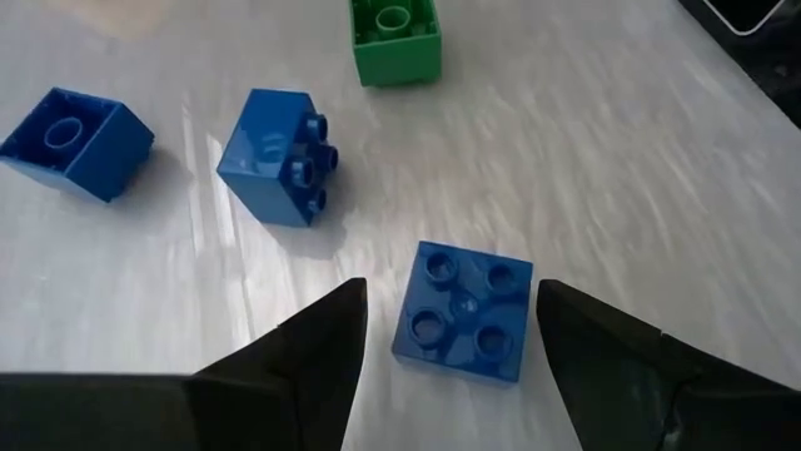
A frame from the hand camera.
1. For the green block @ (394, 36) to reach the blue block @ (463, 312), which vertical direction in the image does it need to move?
down
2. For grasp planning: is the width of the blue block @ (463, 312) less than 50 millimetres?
yes
